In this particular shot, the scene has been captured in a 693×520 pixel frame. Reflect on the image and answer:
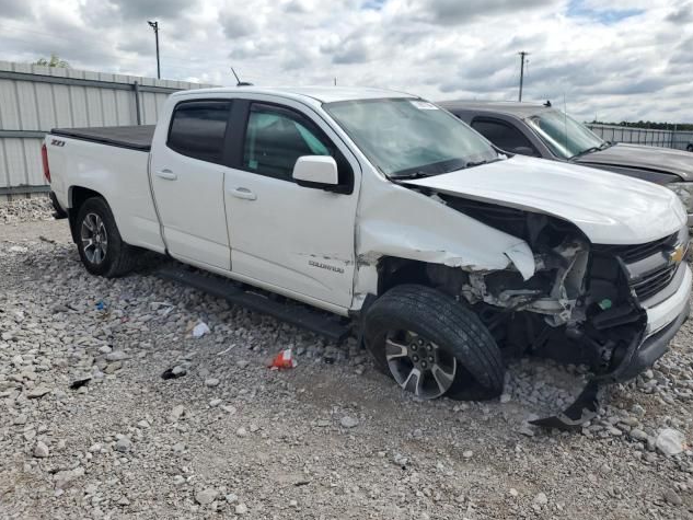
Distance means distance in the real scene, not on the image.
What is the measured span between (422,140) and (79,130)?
12.9 ft

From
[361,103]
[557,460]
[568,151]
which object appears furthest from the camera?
[568,151]

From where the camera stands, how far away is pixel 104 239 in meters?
5.97

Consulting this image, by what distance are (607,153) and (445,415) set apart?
467 cm

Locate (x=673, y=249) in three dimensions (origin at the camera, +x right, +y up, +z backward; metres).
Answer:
(2.06, 0.07, -3.67)

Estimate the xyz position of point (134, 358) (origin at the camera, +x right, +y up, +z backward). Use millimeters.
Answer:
(-1617, -750, -4453)

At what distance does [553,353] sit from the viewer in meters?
3.65

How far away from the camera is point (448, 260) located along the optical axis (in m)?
3.37

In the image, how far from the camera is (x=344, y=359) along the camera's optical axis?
4.37m

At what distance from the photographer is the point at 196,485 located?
3.00 metres

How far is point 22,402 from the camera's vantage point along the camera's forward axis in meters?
3.77

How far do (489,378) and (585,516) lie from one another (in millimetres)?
898

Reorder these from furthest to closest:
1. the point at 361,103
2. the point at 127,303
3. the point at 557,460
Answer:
1. the point at 127,303
2. the point at 361,103
3. the point at 557,460

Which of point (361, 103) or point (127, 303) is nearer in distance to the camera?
point (361, 103)

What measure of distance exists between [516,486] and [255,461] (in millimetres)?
1387

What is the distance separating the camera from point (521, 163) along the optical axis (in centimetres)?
448

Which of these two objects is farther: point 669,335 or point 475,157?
point 475,157

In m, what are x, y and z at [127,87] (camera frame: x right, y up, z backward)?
(-4.37, 3.46, -11.69)

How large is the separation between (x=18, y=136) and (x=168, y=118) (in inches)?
263

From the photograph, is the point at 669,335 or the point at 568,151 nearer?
the point at 669,335

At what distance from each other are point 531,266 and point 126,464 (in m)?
2.44

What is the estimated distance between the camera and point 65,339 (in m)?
4.68

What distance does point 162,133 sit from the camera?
510cm
